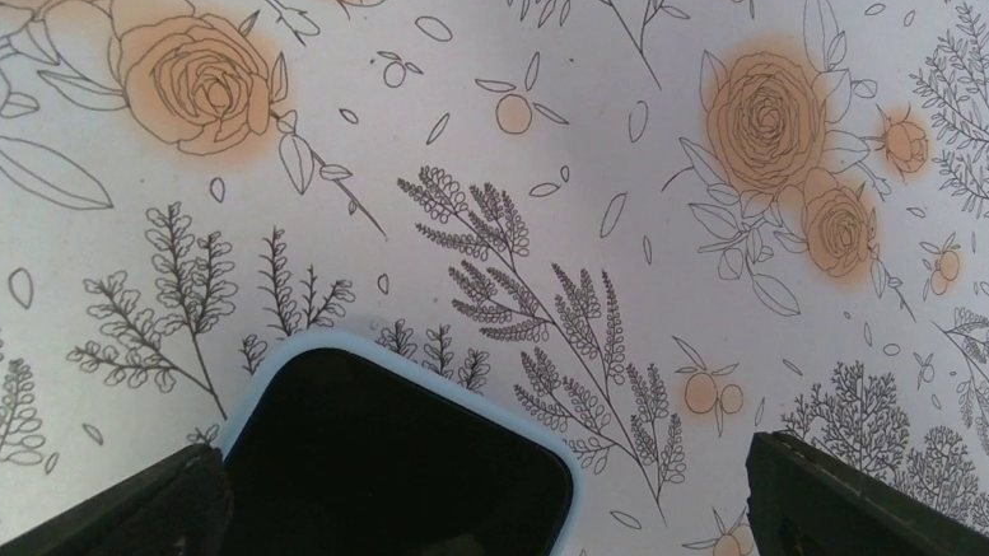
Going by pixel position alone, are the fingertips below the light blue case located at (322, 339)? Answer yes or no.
yes
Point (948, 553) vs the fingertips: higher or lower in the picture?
lower
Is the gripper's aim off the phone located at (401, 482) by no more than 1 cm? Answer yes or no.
no
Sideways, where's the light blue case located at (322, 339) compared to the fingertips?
3.6 cm to the left
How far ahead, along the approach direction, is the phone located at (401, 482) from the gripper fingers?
~1.5 cm
